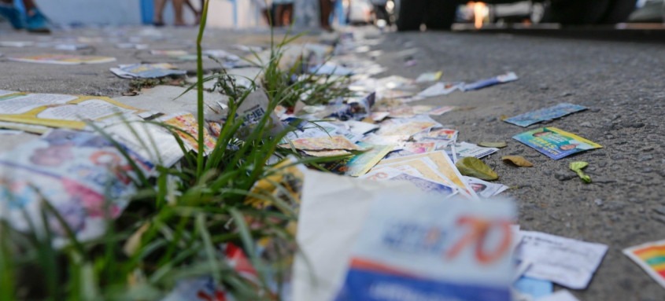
Compared with pixel (x=392, y=220), is the fallen leaf located at (x=475, y=169) closer to the camera?
Answer: no
Distance between the campaign leaflet on ground located at (x=556, y=142) and the fallen leaf located at (x=475, y=169) please
Use m.
Answer: 0.110
Pixel (x=629, y=251) or the campaign leaflet on ground located at (x=556, y=142): which one is nearer the camera?
Answer: pixel (x=629, y=251)
Does the paper with portrait photo located at (x=437, y=166) fall at a range of less than 1 m from the camera?
Answer: yes
Depth to pixel (x=78, y=202), please. Use m.
Answer: 0.351
More than 0.61 m between the camera and pixel (x=416, y=203)?
Answer: no
What's the straight distance from the paper with portrait photo located at (x=437, y=166) over to pixel (x=416, y=203) in m?
Answer: 0.231
